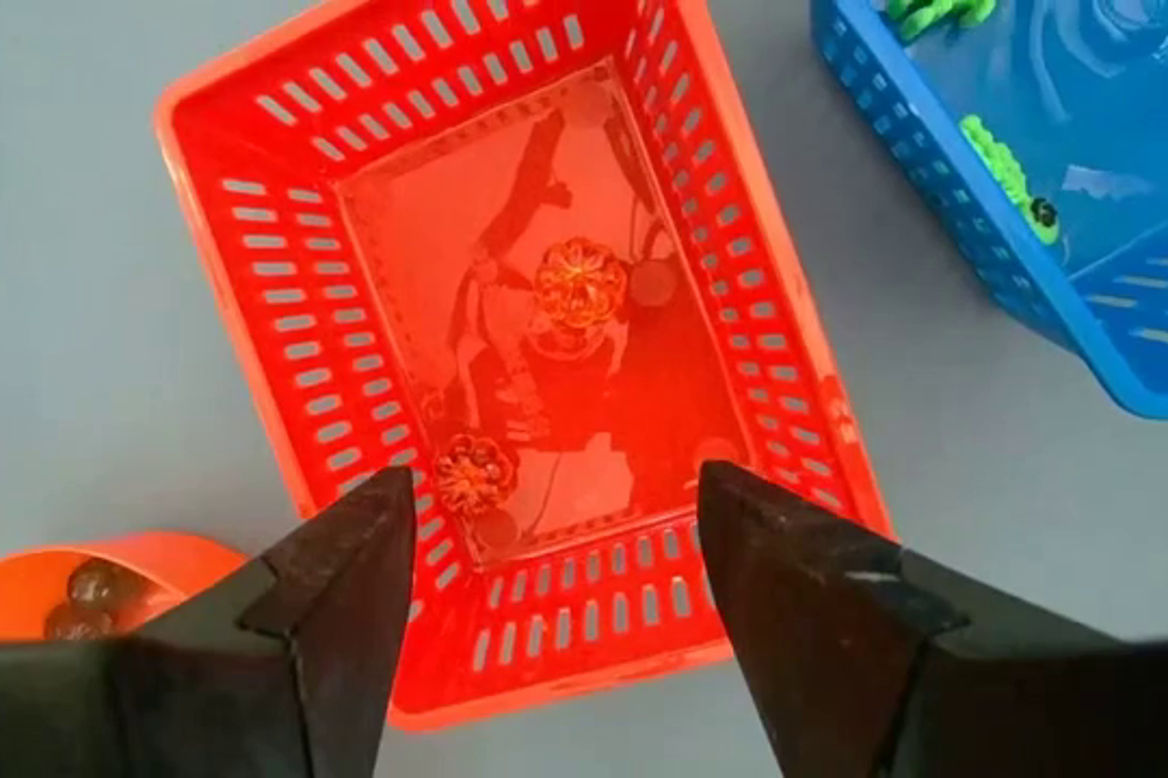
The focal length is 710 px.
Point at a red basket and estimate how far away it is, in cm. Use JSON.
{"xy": [427, 148], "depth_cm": 19.7}
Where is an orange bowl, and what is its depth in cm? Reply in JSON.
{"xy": [3, 601], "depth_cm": 20.9}
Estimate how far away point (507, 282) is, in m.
0.197
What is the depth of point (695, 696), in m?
0.198
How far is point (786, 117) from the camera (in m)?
0.178
